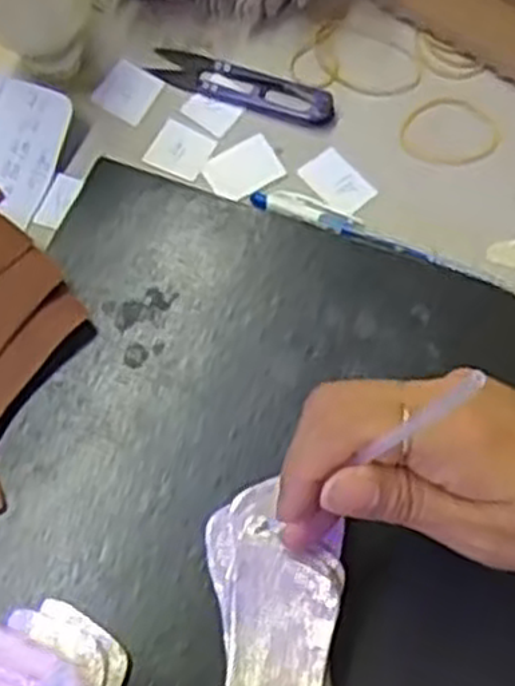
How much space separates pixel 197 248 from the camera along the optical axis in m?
0.446

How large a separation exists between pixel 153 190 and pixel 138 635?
21.1 cm

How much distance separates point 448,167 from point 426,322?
0.098 metres

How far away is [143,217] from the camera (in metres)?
0.454

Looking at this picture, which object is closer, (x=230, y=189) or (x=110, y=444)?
(x=110, y=444)

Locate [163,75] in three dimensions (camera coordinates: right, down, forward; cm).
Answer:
(-4.9, -13.9, 51.3)

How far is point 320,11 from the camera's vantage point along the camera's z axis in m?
0.525

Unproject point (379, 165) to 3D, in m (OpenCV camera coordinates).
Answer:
(0.061, -0.088, 0.485)

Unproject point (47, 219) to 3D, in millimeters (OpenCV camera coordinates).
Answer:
(-106, -61, 483)

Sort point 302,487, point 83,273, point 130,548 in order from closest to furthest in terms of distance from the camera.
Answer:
point 302,487 < point 130,548 < point 83,273

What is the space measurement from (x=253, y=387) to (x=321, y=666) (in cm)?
13.0

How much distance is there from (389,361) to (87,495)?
14.7 centimetres

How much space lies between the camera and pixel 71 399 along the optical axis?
41.9cm

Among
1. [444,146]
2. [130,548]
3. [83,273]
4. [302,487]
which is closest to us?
[302,487]

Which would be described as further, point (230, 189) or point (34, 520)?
point (230, 189)

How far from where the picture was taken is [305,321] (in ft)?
1.416

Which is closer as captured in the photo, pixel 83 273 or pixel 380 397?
pixel 380 397

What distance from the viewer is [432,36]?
510mm

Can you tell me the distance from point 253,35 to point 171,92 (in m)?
0.054

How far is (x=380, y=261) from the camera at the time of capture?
0.440 metres

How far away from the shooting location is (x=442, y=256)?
46.4 cm

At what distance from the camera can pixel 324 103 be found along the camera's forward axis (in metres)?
0.493

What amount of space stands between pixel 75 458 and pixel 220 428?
65 mm
